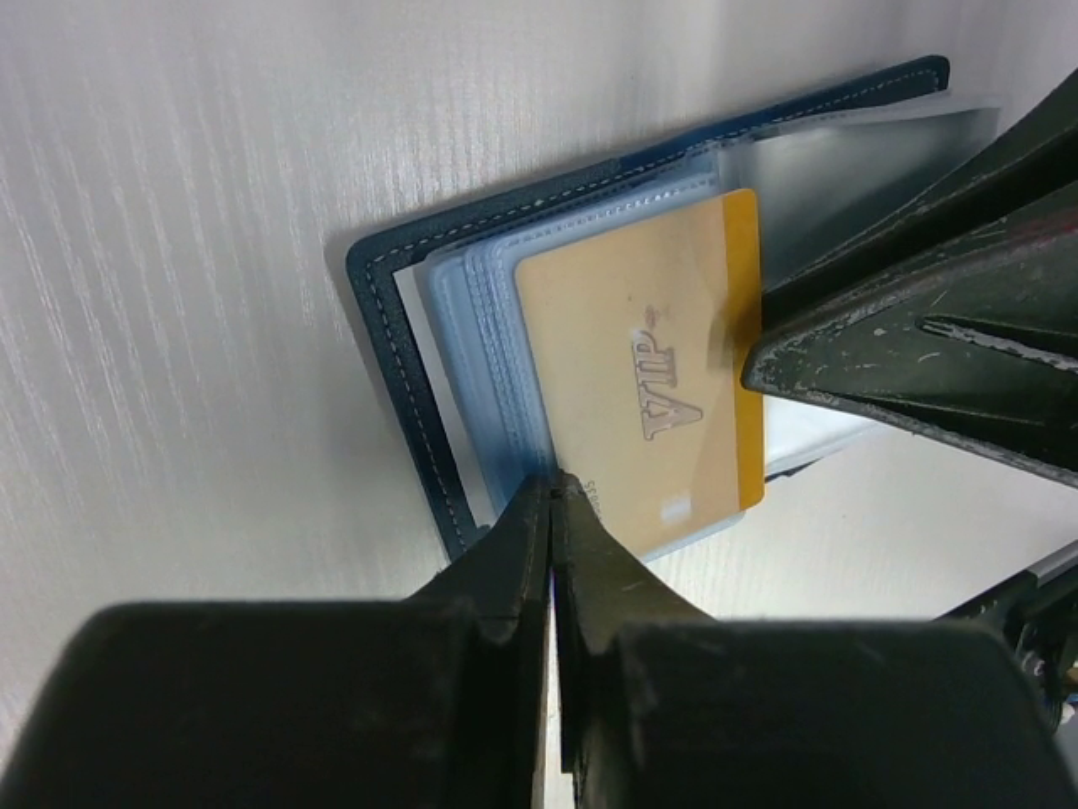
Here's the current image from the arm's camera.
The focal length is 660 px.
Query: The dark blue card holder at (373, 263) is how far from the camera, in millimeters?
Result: 120
